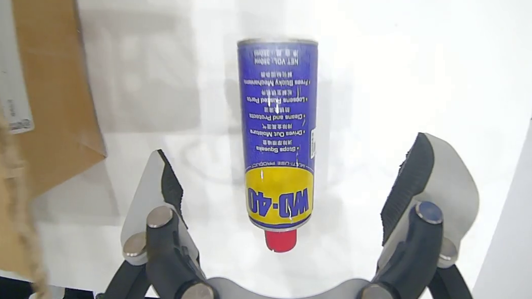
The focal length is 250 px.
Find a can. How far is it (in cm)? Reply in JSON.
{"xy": [276, 142], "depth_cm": 19.9}
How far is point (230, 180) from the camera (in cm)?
27.0
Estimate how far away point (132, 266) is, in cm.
7.8
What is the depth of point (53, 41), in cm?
18.8
